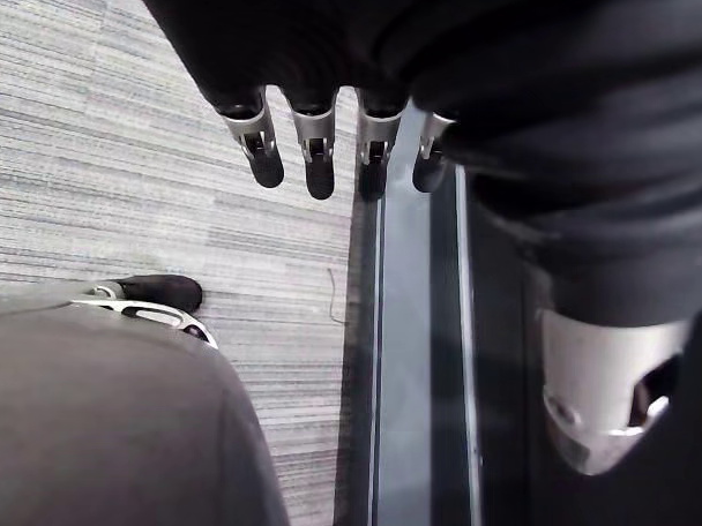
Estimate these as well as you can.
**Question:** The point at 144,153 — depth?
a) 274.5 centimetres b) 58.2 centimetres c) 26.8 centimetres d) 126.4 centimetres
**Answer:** b) 58.2 centimetres

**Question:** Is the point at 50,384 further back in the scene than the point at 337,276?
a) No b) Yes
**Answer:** a) No

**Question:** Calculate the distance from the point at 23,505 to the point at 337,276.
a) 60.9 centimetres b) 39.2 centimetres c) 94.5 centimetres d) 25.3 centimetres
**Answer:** a) 60.9 centimetres

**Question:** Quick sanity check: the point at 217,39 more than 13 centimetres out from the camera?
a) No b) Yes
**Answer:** a) No

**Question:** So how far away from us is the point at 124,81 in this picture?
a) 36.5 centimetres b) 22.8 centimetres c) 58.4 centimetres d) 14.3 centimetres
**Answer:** c) 58.4 centimetres

